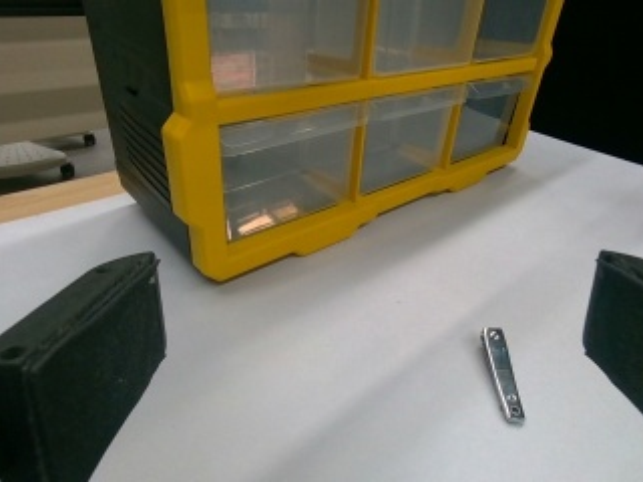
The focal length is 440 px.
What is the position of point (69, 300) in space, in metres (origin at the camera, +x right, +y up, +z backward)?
(-0.040, -0.009, -0.070)

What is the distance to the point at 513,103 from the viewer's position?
0.464 meters

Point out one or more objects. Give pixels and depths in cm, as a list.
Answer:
- strip [503,372]: 23.6 cm

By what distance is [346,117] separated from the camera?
11.67 inches

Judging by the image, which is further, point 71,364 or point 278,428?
point 278,428

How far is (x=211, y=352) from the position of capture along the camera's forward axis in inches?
9.65

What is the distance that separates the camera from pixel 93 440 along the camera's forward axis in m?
0.067

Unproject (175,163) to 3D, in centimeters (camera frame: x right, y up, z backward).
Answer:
(-7.7, 4.1, -23.1)

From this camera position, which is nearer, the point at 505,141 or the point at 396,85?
the point at 396,85

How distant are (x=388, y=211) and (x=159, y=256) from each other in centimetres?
19.7

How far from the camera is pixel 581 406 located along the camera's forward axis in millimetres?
226

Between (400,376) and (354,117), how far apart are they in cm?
17.3

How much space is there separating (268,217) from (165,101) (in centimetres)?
10.3

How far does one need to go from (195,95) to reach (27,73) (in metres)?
1.258

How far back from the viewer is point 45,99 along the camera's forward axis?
1.226 metres

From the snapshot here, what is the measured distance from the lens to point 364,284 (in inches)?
12.01

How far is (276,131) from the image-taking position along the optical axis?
10.36 inches
